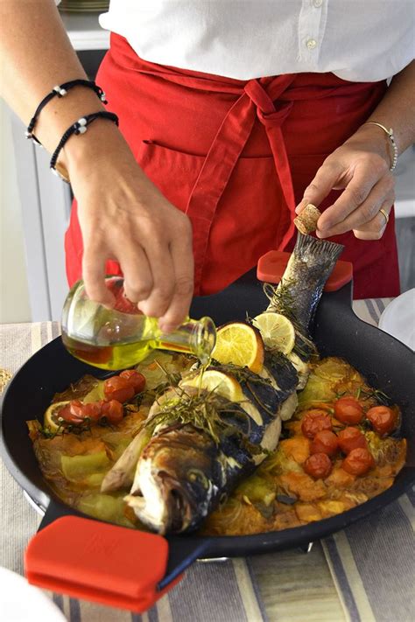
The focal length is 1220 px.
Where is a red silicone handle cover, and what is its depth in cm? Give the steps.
Location: (98, 562)
Edges: (26, 549), (180, 577)
Size in pixels = sqrt((180 - 26)^2 + (577 - 549)^2) = 157 px
Actual size: about 12.3 cm
Distance from the camera = focal length * actual size / size in pixels = 1220 * 12.3 / 157 = 95.6 cm
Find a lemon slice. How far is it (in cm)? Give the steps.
Location: (217, 384)
Edges: (183, 380), (242, 391)
Size in pixels = sqrt((242 - 183)^2 + (391 - 380)^2) = 60 px
Actual size: about 5.6 cm
Distance from the camera = focal length * actual size / size in pixels = 1220 * 5.6 / 60 = 113.9 cm
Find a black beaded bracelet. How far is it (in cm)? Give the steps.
Location: (61, 94)
Edges: (24, 132), (91, 80)
Size in pixels = sqrt((91 - 24)^2 + (132 - 80)^2) = 85 px
Actual size: about 7.9 cm
Distance from the camera = focal length * actual size / size in pixels = 1220 * 7.9 / 85 = 113.4 cm
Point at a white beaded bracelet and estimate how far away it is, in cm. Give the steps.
Location: (390, 139)
Edges: (375, 121), (396, 166)
Size in pixels = sqrt((396 - 375)^2 + (166 - 121)^2) = 50 px
Actual size: about 5.8 cm
Distance from the camera = focal length * actual size / size in pixels = 1220 * 5.8 / 50 = 141.5 cm
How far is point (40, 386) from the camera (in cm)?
126.8
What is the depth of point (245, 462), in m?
1.110
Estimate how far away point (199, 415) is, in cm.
110.7
